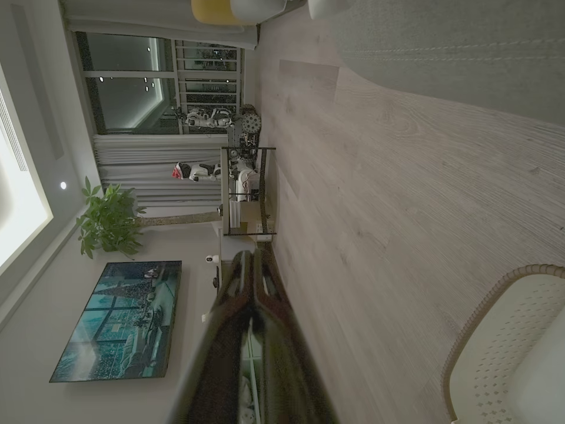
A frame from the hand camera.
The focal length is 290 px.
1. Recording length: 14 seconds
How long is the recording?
14 seconds
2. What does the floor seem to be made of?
The floor seems to be made of wood or wood-look planks.
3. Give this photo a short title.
Sideways View of a Living Room
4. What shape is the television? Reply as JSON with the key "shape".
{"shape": "rectangle"}
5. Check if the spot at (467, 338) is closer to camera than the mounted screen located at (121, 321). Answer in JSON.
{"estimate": true}
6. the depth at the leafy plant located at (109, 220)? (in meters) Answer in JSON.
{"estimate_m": 2.81}
